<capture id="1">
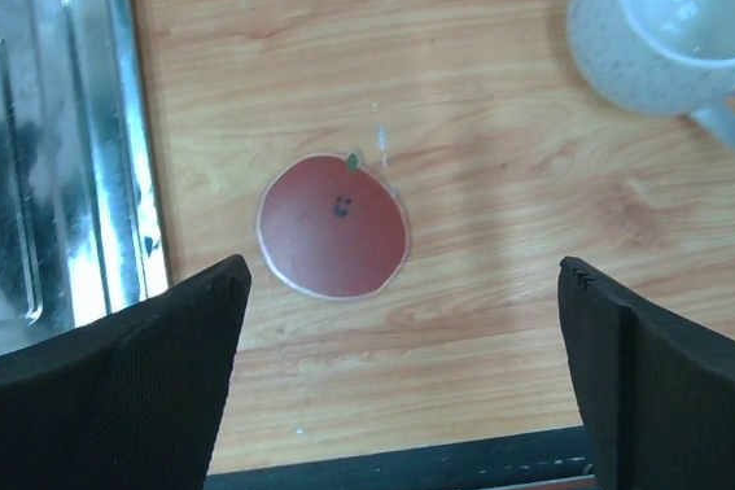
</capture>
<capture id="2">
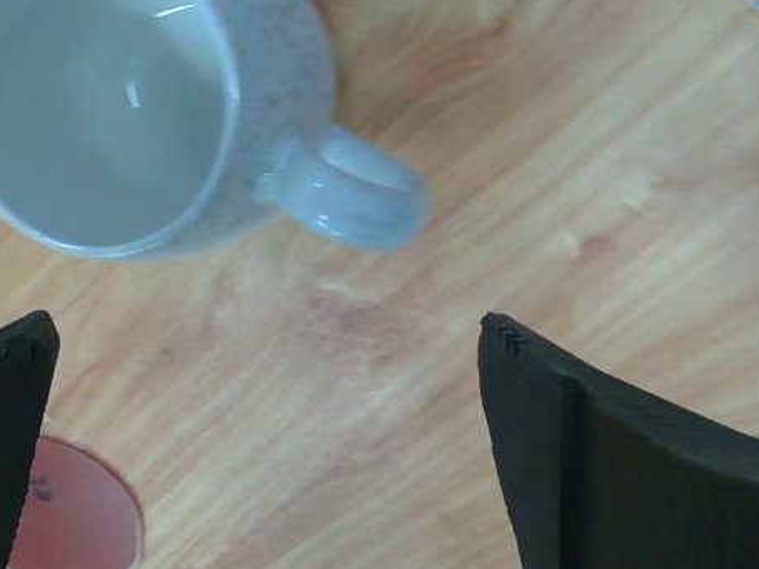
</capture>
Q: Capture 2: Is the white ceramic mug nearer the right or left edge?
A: left
